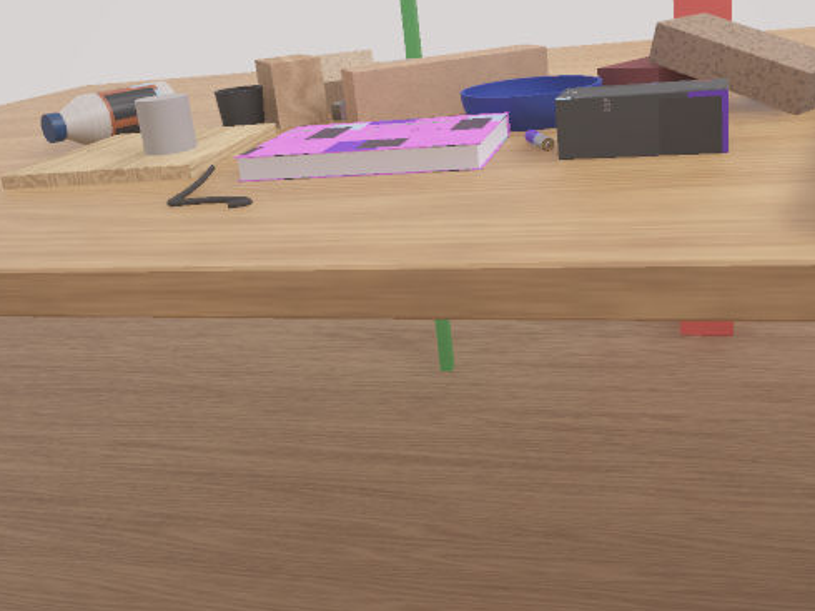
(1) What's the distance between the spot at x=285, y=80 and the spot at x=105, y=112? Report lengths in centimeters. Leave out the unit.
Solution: 19.1
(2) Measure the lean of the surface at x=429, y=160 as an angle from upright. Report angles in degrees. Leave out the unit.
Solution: 1
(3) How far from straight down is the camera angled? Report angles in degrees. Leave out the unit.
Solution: 70
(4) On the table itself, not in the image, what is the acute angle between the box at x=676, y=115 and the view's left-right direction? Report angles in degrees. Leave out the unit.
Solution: 19
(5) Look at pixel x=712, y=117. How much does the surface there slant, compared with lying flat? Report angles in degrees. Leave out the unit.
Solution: 90
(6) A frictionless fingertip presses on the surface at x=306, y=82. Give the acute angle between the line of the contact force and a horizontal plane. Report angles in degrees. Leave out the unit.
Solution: 0
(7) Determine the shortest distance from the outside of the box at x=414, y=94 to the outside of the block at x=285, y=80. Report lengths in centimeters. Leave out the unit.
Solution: 3.3
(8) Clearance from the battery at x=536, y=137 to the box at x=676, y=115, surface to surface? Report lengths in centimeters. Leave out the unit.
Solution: 0.9
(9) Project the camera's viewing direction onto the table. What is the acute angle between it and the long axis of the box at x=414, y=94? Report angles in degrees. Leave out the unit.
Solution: 77
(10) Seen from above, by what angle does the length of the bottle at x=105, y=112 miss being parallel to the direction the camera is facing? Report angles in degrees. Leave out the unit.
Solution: 47
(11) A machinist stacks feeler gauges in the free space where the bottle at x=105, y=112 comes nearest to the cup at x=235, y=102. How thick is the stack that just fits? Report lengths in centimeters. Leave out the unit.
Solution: 5.5
